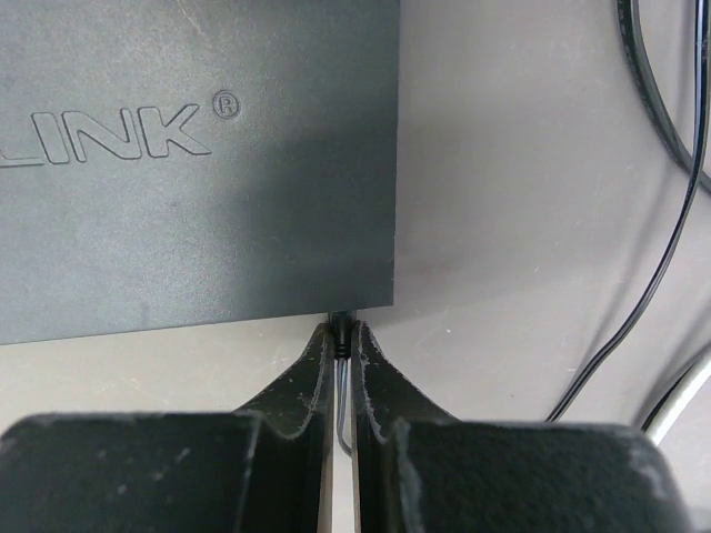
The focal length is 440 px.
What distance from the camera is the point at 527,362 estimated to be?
0.564ft

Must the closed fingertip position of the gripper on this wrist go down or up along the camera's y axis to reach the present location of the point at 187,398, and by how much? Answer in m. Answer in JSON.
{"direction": "down", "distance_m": 0.026}

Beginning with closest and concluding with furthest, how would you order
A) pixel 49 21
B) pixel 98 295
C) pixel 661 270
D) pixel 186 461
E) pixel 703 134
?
1. pixel 186 461
2. pixel 49 21
3. pixel 98 295
4. pixel 703 134
5. pixel 661 270

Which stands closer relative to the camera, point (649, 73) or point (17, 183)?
point (17, 183)

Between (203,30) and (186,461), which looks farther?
(203,30)

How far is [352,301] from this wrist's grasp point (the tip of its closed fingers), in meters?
0.030

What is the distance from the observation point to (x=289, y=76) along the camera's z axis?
0.298 feet

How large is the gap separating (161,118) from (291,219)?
35 millimetres

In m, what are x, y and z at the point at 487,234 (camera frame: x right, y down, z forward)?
(0.042, -0.011, 0.139)

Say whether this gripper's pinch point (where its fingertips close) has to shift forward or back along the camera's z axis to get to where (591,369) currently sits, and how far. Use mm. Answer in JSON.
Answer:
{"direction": "forward", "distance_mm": 29}

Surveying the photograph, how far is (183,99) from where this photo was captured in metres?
0.089

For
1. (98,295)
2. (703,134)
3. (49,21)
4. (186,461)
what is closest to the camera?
(186,461)

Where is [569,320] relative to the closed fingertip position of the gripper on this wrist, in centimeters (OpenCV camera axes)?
(8.4, -0.1, 1.4)

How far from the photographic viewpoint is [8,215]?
3.70 inches

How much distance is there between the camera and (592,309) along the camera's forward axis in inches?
6.37

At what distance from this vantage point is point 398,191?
127 millimetres

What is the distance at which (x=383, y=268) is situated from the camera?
11.7 centimetres

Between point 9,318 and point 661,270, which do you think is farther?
point 661,270

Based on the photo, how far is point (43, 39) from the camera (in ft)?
0.267

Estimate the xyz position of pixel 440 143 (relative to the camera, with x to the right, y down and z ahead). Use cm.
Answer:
(2.4, -3.5, 12.1)

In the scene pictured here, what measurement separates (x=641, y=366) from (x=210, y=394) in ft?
0.578

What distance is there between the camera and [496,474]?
3.1cm

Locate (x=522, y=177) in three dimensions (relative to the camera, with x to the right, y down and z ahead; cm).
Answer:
(5.0, -2.8, 13.0)

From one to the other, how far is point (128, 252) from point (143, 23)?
0.049 m

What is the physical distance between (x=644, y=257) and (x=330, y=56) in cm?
13.0

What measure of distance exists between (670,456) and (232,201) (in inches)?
10.00
